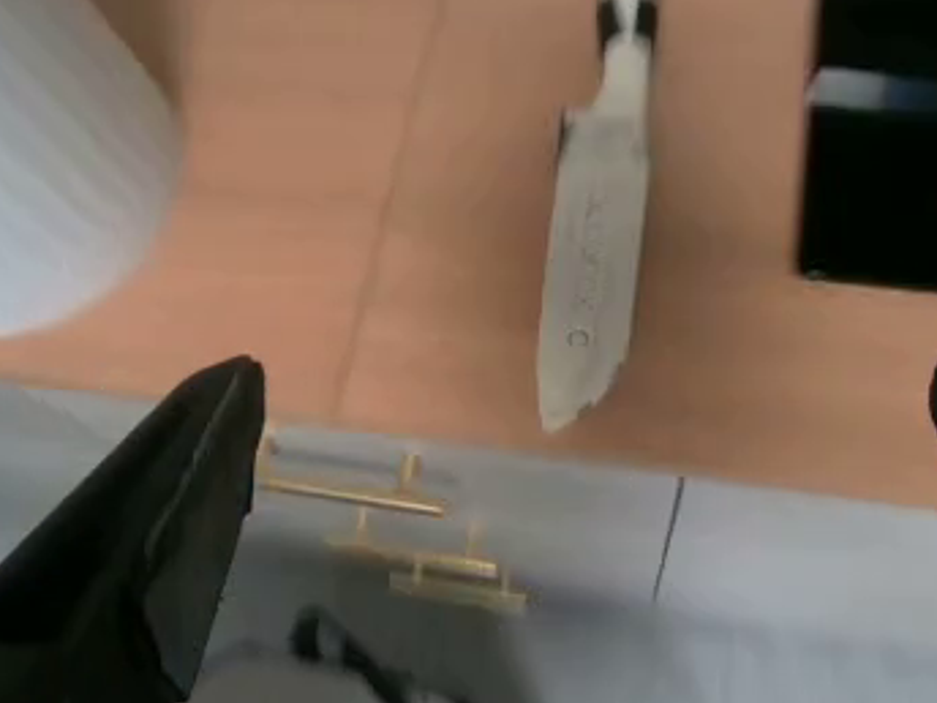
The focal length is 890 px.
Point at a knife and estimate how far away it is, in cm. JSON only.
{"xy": [600, 178], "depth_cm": 41.2}
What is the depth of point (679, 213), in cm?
41.6
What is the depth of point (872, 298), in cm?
39.4
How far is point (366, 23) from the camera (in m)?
0.472
